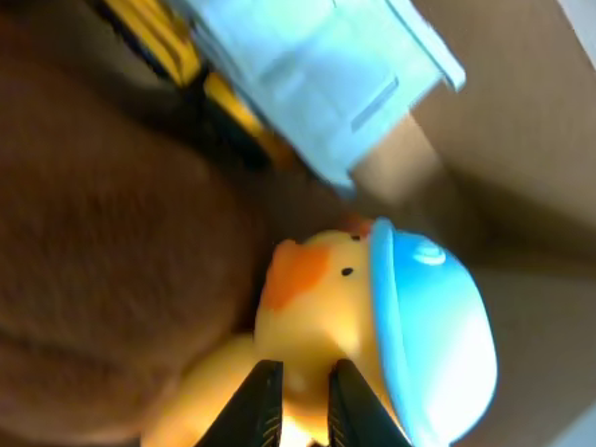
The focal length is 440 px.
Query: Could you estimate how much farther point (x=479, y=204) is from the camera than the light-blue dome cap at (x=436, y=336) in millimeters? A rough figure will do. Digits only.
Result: 84
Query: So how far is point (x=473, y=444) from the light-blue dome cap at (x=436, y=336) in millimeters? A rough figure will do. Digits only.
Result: 43
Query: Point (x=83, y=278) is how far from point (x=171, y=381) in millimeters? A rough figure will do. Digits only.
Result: 32
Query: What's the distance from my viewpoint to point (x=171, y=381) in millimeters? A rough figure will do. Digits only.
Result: 98
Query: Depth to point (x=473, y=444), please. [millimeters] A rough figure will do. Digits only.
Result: 113
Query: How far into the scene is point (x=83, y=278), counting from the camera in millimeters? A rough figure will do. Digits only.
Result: 82
